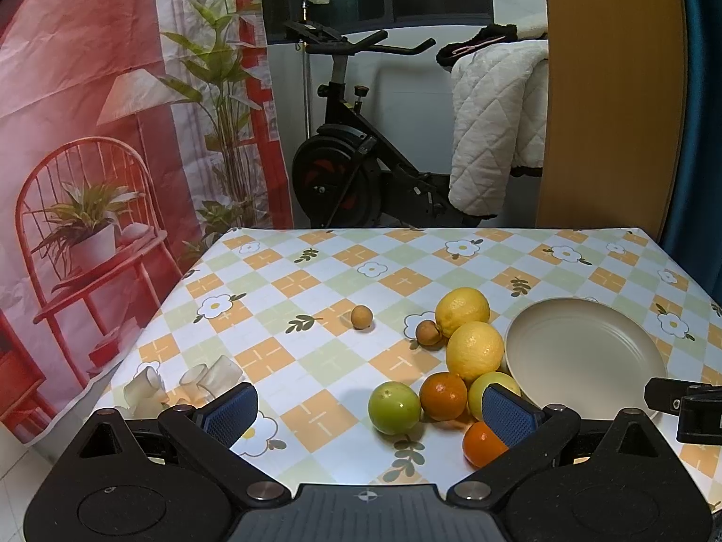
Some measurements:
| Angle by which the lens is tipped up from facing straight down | 58° |
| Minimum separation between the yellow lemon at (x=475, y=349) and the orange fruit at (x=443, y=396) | 10 mm |
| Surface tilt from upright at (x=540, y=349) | 86° |
